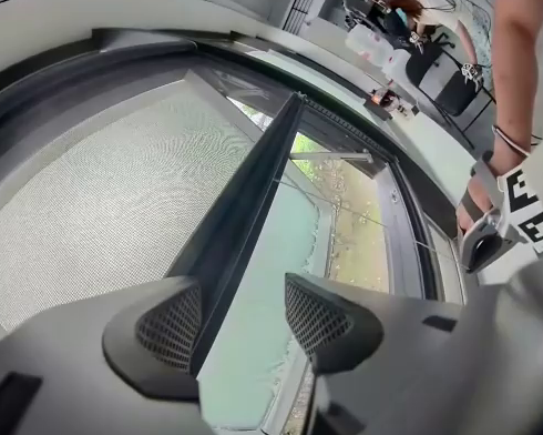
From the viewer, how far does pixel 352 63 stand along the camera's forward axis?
1853 mm

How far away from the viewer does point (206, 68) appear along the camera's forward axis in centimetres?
39.5

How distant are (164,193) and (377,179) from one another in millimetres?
653

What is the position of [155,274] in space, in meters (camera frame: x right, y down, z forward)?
(-0.202, 0.109, 0.254)

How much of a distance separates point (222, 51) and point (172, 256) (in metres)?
0.613

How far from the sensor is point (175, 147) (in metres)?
0.344

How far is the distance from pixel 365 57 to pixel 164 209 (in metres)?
2.161

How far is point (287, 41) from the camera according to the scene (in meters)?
1.885

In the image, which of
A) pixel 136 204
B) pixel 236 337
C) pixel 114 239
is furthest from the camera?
pixel 236 337

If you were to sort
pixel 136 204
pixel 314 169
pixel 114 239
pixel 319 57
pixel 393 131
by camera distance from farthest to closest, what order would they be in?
pixel 319 57
pixel 393 131
pixel 314 169
pixel 136 204
pixel 114 239

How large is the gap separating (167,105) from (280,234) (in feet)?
1.654

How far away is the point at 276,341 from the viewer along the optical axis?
38.8 cm

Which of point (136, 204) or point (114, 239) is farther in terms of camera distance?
point (136, 204)

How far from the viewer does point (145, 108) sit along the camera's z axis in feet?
0.981

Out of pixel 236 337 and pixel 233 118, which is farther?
pixel 233 118

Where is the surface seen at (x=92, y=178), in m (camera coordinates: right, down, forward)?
(-0.326, -0.063, 0.199)

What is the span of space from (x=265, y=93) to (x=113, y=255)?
57.6 centimetres

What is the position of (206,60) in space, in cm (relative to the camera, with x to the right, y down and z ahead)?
(-19.4, -50.4, 37.3)

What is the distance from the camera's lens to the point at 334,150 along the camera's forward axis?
55.3 centimetres

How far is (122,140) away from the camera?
25.0cm

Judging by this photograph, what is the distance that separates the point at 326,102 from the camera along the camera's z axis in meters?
0.438

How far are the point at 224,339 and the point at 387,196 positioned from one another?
0.565 m

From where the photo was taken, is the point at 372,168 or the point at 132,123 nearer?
the point at 132,123
